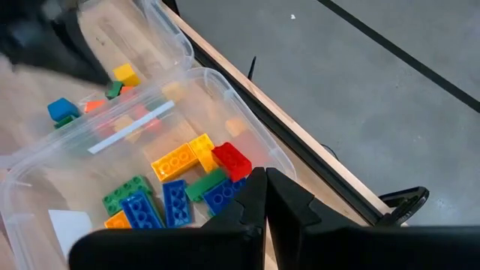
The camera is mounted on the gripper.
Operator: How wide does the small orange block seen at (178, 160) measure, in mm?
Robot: Roughly 37 millimeters
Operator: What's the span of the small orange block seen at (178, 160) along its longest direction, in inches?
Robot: Roughly 2.5 inches
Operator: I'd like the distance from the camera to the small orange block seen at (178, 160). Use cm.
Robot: Roughly 37.6 centimeters
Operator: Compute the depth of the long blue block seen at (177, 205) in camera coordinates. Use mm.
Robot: Roughly 350 millimeters
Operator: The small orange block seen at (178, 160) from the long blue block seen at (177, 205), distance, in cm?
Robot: Roughly 6.8 centimeters
